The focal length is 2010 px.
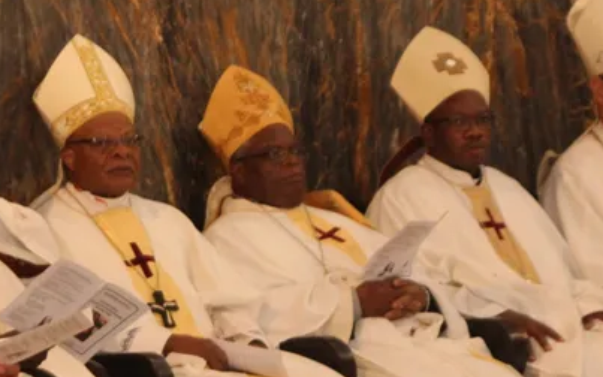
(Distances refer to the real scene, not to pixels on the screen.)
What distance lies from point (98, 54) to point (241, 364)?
1.45m

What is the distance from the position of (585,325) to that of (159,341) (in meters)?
1.79

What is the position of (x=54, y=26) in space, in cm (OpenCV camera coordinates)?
(-100, -66, 812)

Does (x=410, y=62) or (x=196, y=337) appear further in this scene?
(x=410, y=62)

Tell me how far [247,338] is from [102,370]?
911 mm

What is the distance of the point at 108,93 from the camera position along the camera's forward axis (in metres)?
7.69

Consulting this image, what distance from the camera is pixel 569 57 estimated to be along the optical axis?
31.2 feet

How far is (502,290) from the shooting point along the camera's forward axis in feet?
26.4

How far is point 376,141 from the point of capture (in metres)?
9.08

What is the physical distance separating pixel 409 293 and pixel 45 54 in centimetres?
177

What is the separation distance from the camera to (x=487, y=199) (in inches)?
337

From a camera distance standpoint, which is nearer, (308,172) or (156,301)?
(156,301)

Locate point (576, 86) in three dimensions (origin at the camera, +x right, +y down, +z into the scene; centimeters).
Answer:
(129, -48, 952)

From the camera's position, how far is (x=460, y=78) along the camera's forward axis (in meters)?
8.52

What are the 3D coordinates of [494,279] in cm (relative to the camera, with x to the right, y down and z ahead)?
(78, 37, 814)

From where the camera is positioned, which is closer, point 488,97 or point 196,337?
point 196,337

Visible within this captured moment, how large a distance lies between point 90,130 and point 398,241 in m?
1.27

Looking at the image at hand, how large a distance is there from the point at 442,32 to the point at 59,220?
2082mm

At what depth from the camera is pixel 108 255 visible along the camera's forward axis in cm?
759

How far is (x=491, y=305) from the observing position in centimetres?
797

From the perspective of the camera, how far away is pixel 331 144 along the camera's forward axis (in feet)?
29.5
